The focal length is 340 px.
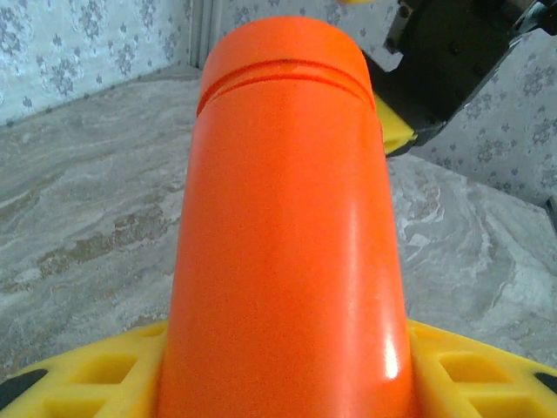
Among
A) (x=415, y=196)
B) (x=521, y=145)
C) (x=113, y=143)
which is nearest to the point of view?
(x=113, y=143)

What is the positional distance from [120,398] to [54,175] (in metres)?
0.383

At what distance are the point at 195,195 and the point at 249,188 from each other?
14 millimetres

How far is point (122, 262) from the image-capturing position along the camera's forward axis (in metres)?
0.302

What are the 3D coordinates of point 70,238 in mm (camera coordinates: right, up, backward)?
(-193, -26, -308)

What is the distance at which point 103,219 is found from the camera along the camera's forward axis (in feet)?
1.091

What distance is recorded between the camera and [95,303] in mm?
268

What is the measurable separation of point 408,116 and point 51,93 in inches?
18.70

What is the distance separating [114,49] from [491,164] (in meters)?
0.671

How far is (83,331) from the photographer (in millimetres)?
250

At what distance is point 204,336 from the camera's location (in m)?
0.058

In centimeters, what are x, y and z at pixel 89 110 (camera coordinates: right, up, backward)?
(-27.0, 13.9, -47.2)

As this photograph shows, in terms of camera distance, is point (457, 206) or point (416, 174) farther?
point (416, 174)

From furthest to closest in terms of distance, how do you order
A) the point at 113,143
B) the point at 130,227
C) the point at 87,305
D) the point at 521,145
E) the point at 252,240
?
the point at 521,145, the point at 113,143, the point at 130,227, the point at 87,305, the point at 252,240

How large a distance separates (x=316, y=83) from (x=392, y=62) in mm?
594

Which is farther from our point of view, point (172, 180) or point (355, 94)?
point (172, 180)

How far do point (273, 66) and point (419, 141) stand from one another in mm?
141

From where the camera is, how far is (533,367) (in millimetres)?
62

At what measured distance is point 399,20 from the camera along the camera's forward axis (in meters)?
0.178

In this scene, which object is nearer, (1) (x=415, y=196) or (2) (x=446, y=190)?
(1) (x=415, y=196)

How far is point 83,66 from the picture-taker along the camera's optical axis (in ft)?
1.577

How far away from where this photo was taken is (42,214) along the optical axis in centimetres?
32.0

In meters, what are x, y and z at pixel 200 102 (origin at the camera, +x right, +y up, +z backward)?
(-0.021, 0.027, -0.086)
